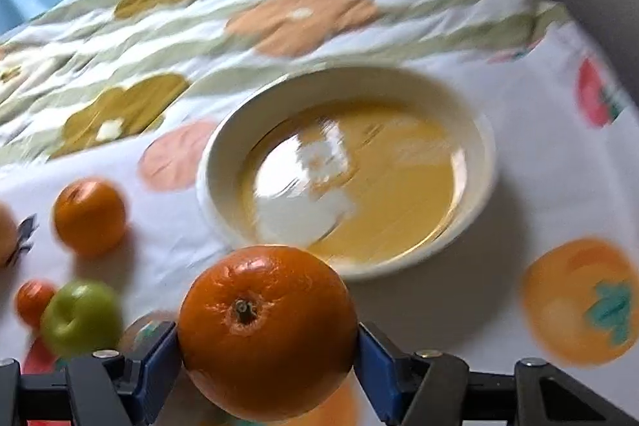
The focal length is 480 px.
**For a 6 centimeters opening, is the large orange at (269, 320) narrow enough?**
Yes.

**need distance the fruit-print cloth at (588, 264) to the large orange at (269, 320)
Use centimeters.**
23.5 centimeters.

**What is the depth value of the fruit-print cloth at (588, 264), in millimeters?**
246 millimeters.

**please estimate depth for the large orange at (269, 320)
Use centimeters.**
12.0 centimeters.

